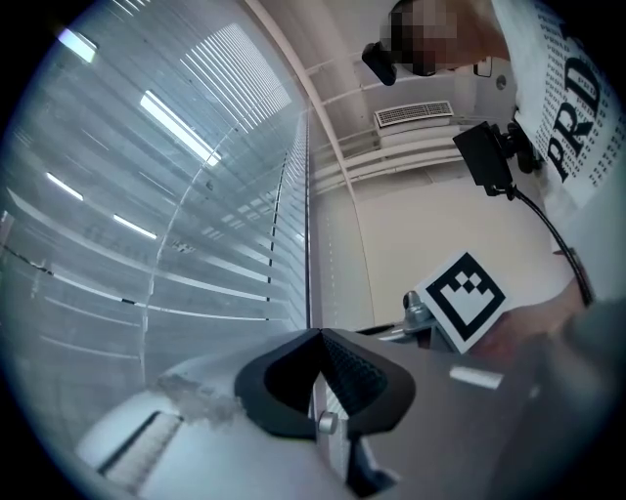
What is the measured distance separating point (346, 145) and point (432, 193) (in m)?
1.203

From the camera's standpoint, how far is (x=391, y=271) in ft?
4.234

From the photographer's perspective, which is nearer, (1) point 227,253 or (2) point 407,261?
(1) point 227,253

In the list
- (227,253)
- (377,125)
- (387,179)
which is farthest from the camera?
(387,179)

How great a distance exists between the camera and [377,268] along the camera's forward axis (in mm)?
1345

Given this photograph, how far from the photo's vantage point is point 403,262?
1.290 m

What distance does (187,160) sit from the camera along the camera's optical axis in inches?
3.96

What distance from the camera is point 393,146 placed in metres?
1.269

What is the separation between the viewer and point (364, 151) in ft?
5.294

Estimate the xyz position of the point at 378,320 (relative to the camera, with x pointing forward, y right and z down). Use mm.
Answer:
(1155, 549, 606)

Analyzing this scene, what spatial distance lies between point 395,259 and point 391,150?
114.3 cm

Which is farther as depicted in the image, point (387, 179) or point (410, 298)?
point (387, 179)

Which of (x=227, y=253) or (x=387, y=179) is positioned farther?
(x=387, y=179)

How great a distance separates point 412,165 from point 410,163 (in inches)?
1.47

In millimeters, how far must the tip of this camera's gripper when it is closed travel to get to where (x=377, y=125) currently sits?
1815

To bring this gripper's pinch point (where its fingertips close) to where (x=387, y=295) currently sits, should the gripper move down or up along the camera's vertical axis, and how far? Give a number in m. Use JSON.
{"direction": "down", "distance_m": 0.345}

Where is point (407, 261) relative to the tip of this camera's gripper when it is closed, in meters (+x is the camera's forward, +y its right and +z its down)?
(1.171, 0.881, 0.044)

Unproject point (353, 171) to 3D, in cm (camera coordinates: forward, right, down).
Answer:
(148.2, 42.9, -87.9)

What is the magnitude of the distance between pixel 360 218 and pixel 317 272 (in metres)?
1.563

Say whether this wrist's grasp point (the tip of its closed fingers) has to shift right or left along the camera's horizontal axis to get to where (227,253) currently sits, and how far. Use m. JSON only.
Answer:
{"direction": "left", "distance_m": 0.095}

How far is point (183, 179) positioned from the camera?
0.096m

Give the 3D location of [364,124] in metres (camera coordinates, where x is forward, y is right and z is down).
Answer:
(1.418, 0.603, -1.539)

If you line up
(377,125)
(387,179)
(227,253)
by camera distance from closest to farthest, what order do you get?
(227,253), (377,125), (387,179)

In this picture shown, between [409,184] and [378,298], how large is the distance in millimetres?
1481

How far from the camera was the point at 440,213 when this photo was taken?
132.7 cm

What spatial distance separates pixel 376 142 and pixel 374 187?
1.942ft

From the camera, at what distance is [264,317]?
151mm
